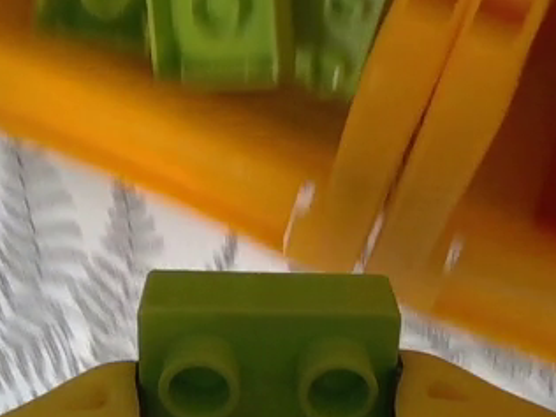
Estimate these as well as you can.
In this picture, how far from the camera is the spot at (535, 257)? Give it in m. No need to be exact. ~0.13 metres
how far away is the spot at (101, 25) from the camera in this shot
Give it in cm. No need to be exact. ~16 centimetres
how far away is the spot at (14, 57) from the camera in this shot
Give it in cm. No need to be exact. ~15 centimetres
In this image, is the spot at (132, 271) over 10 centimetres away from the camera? yes
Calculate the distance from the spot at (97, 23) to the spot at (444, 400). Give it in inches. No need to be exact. ~5 inches
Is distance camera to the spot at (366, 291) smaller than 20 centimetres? yes
